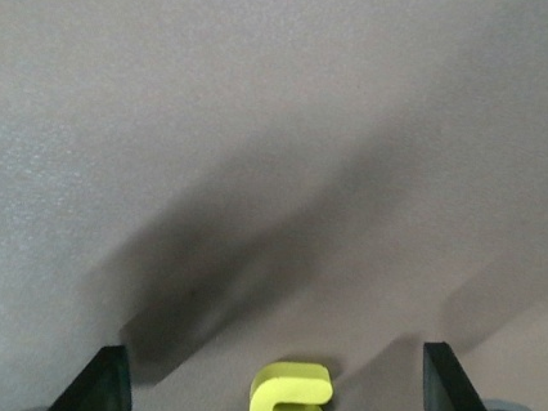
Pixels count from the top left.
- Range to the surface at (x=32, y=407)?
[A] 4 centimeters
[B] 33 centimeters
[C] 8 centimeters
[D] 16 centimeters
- [D]
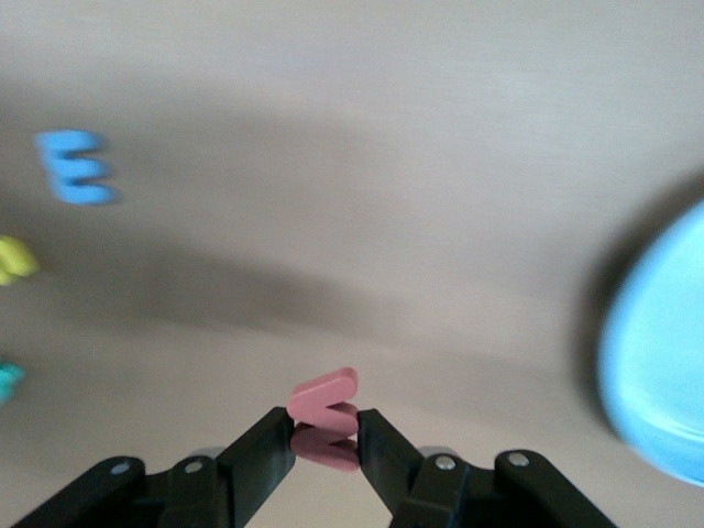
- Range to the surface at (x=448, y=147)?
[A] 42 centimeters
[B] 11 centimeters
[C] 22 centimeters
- [C]
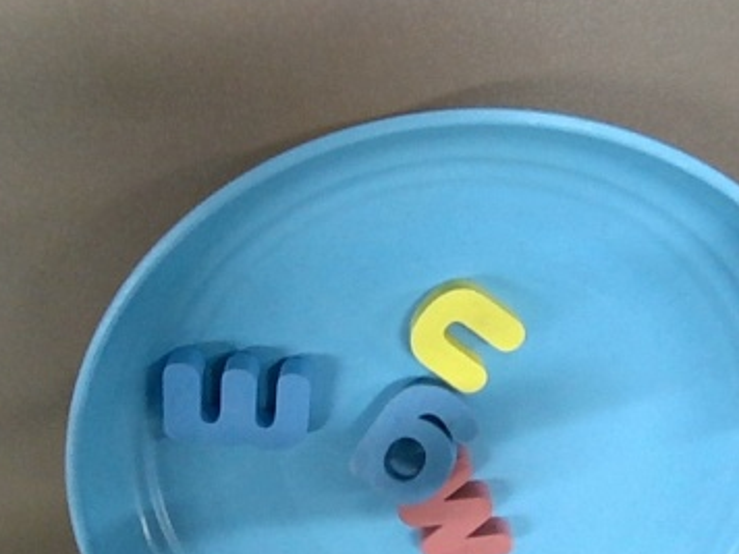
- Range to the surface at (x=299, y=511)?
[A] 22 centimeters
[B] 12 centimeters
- [A]
